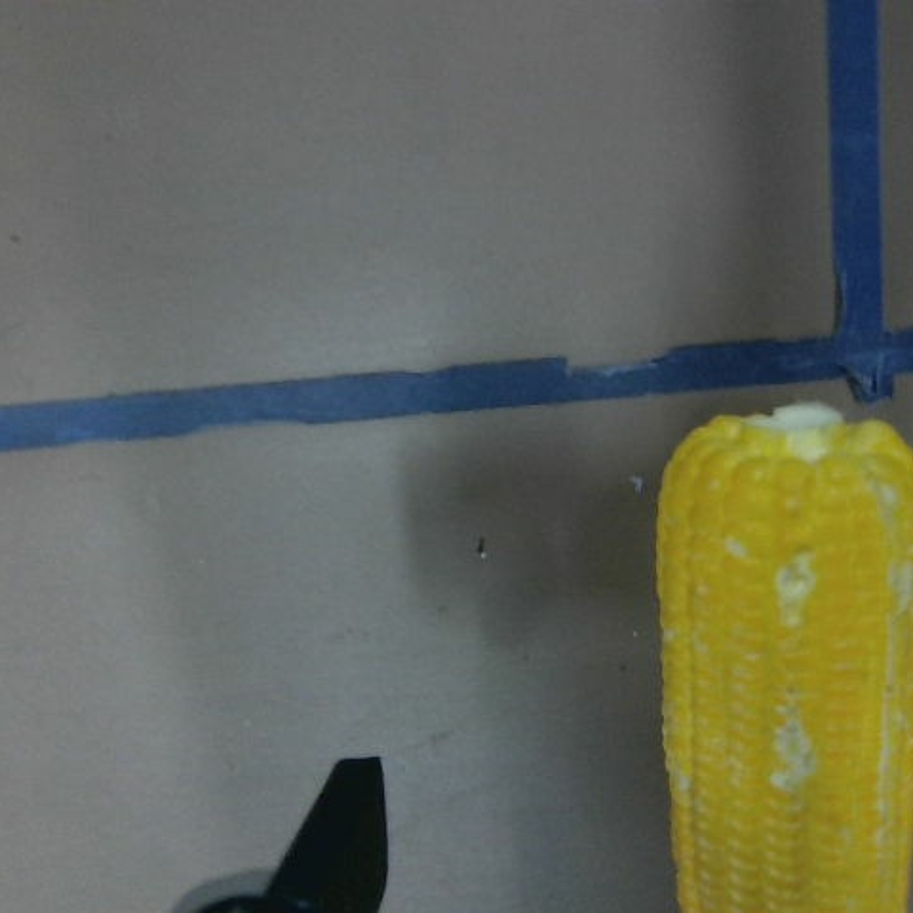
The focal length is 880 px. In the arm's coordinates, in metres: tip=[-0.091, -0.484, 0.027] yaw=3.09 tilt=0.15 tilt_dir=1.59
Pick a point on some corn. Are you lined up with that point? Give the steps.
Corn: at (799, 649)
Spot straight below the gripper: (633, 692)
Gap right in the image ≈ 0.019 m
Gap up in the image ≈ 0.038 m
Image right, in the arm's axes = (cos(yaw), sin(yaw)) = (cos(3.09), sin(3.09)) = (-0.999, 0.052)
Image up, in the arm's axes = (-sin(yaw), cos(yaw)) = (-0.052, -0.999)
Move = gap right × image right + gap up × image up = 0.019 × (-0.999, 0.052) + 0.038 × (-0.052, -0.999) = (-0.021, -0.037) m
Target = tip + move = (-0.091, -0.484) + (-0.021, -0.037) = (-0.112, -0.521) m
Length of the move = √((-0.021)² + (-0.037)²) = 0.043 m
Lined up (within 0.02 m)? 0.043 ≥ 0.02, so no
